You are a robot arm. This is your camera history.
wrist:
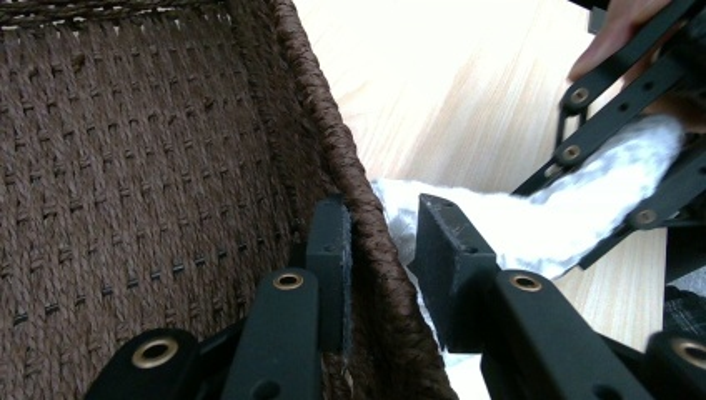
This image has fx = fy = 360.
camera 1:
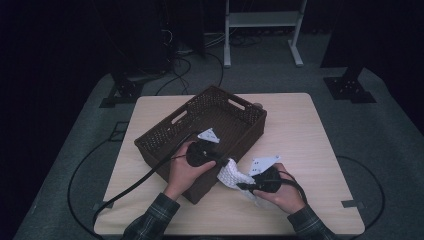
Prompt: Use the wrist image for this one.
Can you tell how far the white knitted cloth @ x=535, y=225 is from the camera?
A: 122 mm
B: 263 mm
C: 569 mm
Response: A

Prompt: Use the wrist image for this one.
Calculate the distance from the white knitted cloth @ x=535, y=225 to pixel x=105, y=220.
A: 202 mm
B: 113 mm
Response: A

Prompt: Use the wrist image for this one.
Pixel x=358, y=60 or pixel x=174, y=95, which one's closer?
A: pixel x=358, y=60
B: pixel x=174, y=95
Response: B

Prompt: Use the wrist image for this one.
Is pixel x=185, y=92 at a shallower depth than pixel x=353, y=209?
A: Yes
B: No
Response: B

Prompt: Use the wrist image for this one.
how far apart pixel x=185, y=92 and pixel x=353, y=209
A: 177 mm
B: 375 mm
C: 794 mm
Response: A

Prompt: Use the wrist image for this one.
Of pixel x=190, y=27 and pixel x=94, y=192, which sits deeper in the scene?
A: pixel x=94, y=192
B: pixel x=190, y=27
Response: B

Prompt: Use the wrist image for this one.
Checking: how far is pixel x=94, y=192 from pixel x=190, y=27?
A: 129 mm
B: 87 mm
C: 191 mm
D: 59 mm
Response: A

